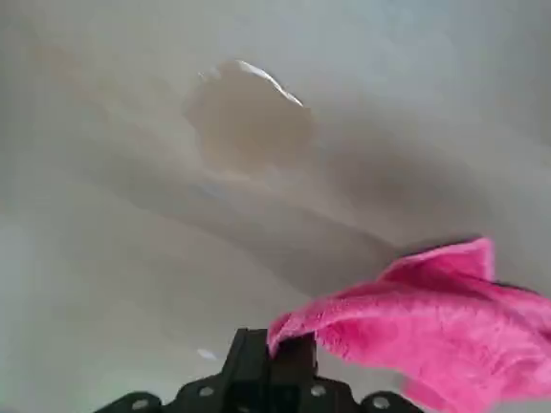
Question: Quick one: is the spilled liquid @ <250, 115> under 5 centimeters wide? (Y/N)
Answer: N.

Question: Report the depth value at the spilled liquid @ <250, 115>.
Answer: 263 millimeters.

